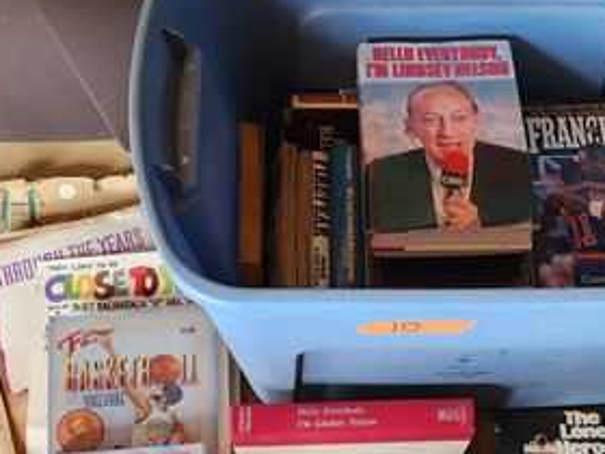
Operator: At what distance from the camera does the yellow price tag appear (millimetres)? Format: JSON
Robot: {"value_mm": 1165}
